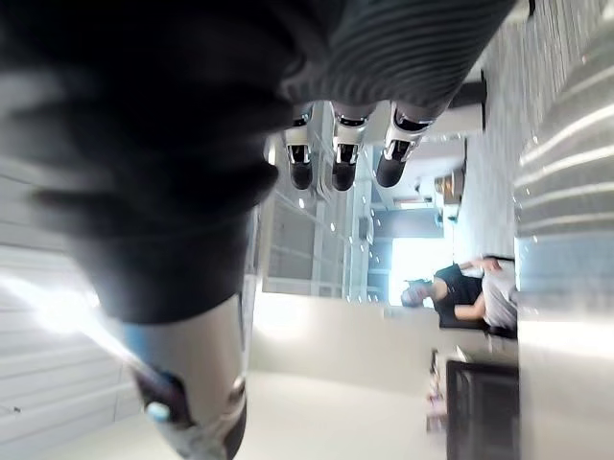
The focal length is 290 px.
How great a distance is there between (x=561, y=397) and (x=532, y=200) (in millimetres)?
199

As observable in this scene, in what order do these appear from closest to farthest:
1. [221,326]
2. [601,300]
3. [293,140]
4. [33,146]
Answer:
[33,146], [221,326], [293,140], [601,300]

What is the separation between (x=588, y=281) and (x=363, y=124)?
0.223 metres

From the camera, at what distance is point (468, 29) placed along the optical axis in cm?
6.6

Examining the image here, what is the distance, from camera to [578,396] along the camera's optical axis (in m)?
0.249

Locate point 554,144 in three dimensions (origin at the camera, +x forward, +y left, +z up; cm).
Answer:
(26.2, -23.1, 8.9)

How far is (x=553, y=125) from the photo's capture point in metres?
0.264

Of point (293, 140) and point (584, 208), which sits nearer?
point (293, 140)

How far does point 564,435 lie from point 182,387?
0.392 metres

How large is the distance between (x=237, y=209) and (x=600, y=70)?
0.937 ft

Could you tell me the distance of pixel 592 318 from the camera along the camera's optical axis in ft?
0.717

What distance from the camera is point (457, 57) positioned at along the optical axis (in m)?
0.075

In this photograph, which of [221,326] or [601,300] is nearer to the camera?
[221,326]

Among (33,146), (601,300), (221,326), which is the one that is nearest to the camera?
(33,146)

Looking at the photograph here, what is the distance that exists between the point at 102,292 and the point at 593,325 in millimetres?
314

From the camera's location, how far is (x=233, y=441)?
0.100 metres

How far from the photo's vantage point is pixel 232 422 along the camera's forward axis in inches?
3.62

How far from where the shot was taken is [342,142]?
0.162 metres

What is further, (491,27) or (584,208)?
(584,208)

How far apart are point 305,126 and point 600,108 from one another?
216 millimetres

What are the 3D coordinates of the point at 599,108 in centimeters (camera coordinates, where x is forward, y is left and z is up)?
(20.0, -21.2, 9.4)

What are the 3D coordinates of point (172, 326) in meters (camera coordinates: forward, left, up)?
(0.070, 0.031, -0.020)

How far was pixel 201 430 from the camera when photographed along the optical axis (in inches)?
3.39
